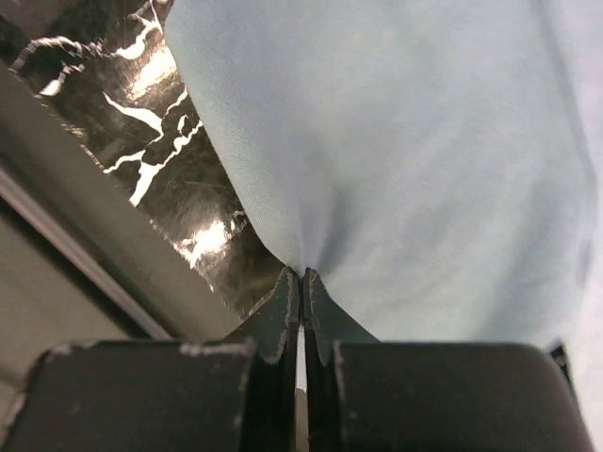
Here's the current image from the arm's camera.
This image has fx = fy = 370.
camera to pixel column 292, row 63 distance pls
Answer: 13.7 cm
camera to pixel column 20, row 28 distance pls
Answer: 12.5 cm
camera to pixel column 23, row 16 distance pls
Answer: 12.4 cm
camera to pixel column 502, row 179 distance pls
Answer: 15.8 cm
